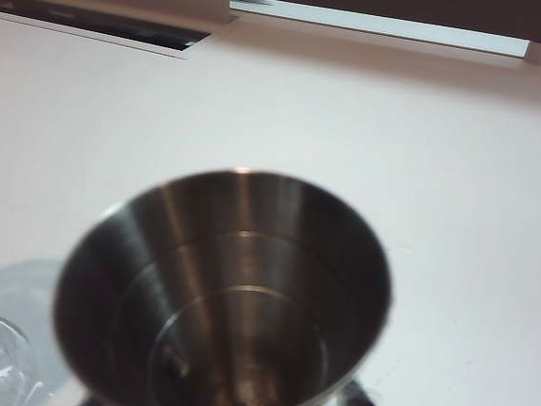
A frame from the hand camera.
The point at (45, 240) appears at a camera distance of 23.2 cm.
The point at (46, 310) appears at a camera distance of 19.7 cm.
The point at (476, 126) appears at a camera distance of 32.7 cm.
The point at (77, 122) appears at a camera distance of 32.7 cm.
